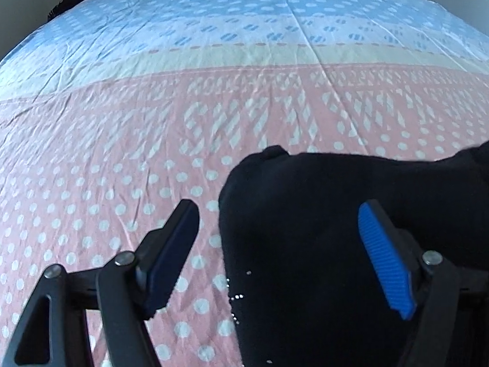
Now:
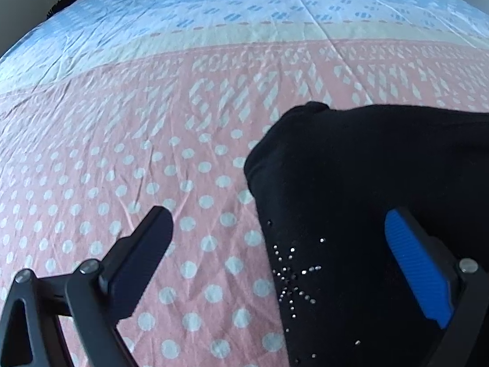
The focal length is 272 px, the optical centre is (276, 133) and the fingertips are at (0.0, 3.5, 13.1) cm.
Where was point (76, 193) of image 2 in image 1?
[78, 209]
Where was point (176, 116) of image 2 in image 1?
[171, 140]
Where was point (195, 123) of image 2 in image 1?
[188, 147]
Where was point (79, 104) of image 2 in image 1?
[79, 119]
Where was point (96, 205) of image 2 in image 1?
[97, 221]
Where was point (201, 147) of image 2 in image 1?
[194, 171]
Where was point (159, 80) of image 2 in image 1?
[156, 100]
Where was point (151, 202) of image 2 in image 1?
[147, 221]
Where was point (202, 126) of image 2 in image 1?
[195, 151]
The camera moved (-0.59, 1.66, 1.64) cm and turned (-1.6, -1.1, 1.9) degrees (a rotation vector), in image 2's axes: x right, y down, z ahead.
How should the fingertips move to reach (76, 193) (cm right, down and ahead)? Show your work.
Same point in image 1: (78, 209)
Lens distortion: too large to triangulate
Depth by eye ≈ 15.7 cm
Right of the camera ≈ -14.8 cm
Down from the camera ≈ 4.4 cm
From the fingertips = (right, down, depth) − fingertips = (-14.8, 4.4, 15.7) − (0.0, 3.5, 13.1) = (-14.8, 0.9, 2.6) cm
Would the fingertips close on that exact spot? no
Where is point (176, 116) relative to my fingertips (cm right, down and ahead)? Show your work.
Same point in image 1: (171, 140)
Lens distortion: small
Corrected for the turn = (171, 140) rotated by (1.6, 1.1, -1.9) degrees = (177, 136)
Parallax in y = 136 − 116 = 20 px
Pixels from centre = 136 − 133 = 3 px
Depth = (focal length × move down − pixels from centre × move ahead) ÷ parallax = (272 × 1.66 − 3 × 1.64) ÷ 20 = (451.52 − 4.92) ÷ 20 = 446.6 ÷ 20 = 22.3 cm
Right of the camera ≈ -8.7 cm
Down from the camera ≈ -1.4 cm
From the fingertips = (right, down, depth) − fingertips = (-8.7, -1.4, 22.3) − (0.0, 3.5, 13.1) = (-8.7, -4.9, 9.2) cm
Would the fingertips close on that exact spot? no
